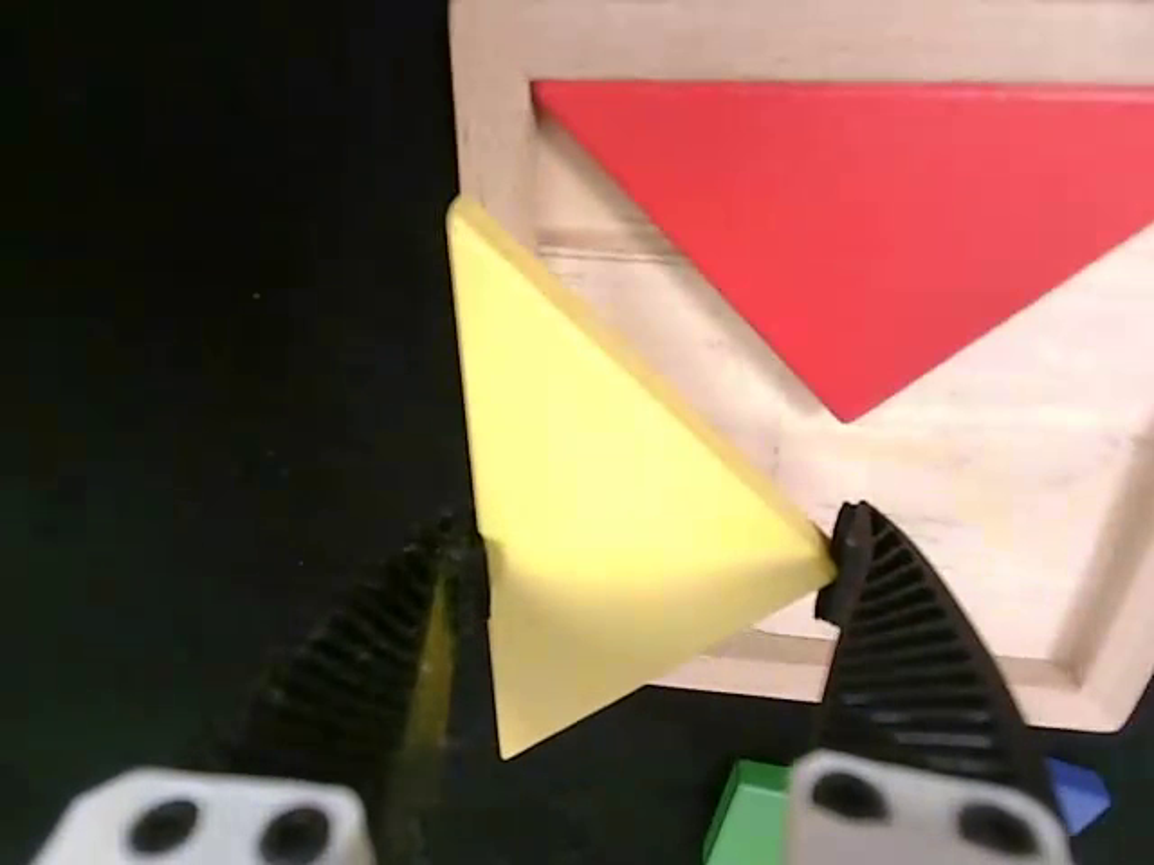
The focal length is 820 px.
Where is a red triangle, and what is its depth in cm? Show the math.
Position in the image: (866, 217)
Edge pixels: (838, 418), (844, 85)
Span in the image = sqrt((844 - 838)**2 + (418 - 85)**2) = 333 px
Physical span ~ 5.3 cm
Distance from the camera = focal length * physical span / span in the image = 820 * 5.3 / 333 = 13.1 cm
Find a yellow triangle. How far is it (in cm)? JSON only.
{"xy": [595, 525], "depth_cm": 11.5}
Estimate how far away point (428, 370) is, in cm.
14.7
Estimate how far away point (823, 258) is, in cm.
12.8
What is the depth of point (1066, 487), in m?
0.151
